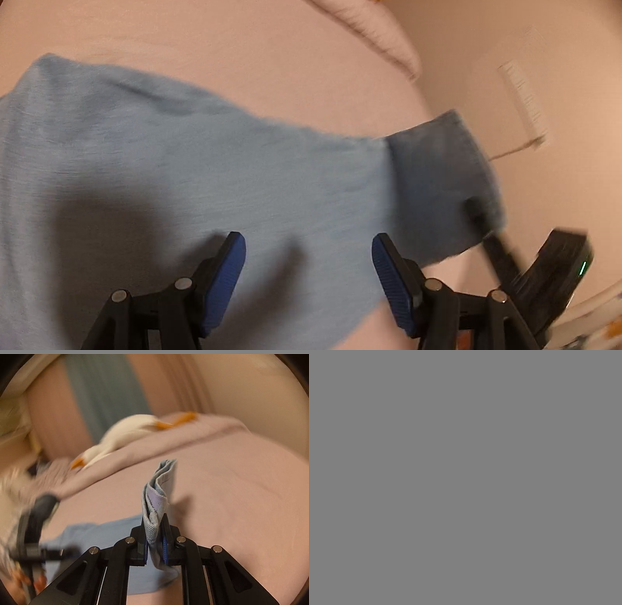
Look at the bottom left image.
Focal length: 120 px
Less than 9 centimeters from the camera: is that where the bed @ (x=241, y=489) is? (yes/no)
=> No.
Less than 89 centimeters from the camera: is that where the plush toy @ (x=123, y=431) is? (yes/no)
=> Yes.
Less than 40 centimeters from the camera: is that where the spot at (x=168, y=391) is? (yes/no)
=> No.
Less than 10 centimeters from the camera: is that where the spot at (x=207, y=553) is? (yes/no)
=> Yes.
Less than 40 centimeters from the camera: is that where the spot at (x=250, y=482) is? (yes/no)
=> Yes.
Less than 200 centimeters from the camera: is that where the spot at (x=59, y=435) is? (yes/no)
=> Yes.
